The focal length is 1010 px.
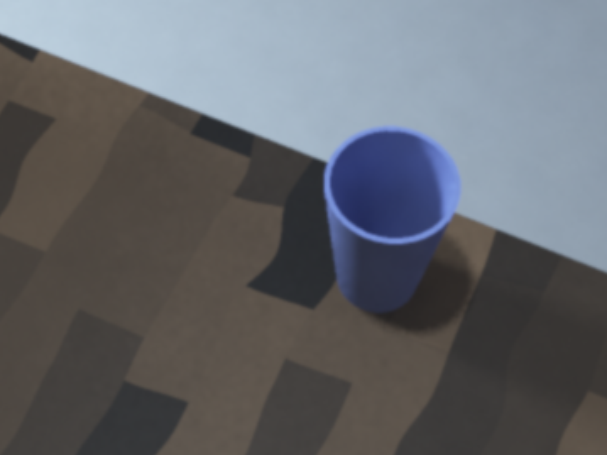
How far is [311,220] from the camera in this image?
2.217 ft

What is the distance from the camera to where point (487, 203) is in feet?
5.251

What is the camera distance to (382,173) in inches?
23.83

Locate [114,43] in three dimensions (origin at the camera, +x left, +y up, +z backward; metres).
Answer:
(0.321, 0.312, -1.748)

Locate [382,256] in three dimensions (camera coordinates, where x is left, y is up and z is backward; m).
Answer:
(-0.044, -0.016, -0.556)

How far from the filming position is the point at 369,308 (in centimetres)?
63.8

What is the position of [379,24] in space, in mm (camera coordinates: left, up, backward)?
(-133, 352, -1775)

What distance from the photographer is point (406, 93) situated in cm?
170.3

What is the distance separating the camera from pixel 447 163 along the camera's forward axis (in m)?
0.566

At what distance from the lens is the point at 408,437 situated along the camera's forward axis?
23.73 inches

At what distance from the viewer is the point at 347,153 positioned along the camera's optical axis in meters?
0.574

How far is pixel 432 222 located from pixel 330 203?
0.085m

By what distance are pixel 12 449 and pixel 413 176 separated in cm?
28.8

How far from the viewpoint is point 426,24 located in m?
1.777
